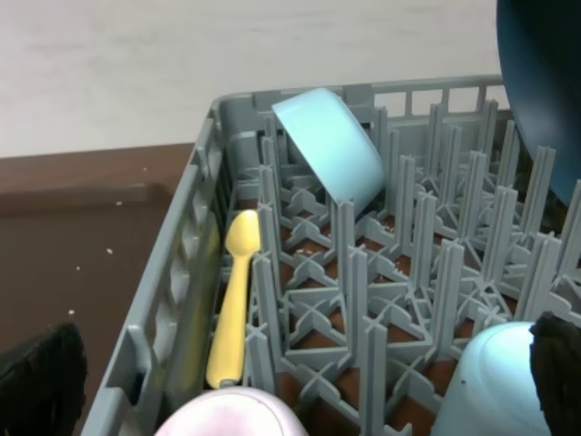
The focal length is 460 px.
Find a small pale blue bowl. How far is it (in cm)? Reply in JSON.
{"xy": [323, 127], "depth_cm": 34.8}
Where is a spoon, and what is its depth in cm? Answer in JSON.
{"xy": [242, 239], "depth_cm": 36.7}
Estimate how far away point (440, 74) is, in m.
0.59
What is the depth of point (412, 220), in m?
0.38
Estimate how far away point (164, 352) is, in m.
0.22
